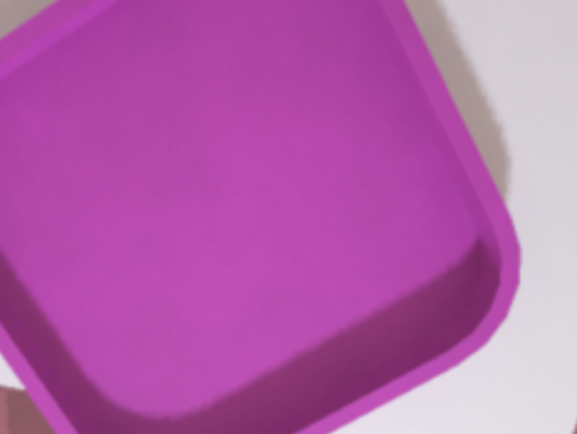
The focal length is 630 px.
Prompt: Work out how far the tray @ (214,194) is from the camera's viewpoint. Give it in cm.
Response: 24 cm.

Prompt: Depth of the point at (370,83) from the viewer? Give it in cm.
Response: 24 cm.

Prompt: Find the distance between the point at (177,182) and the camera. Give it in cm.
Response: 24 cm.

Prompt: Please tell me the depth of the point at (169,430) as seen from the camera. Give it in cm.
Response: 25 cm.

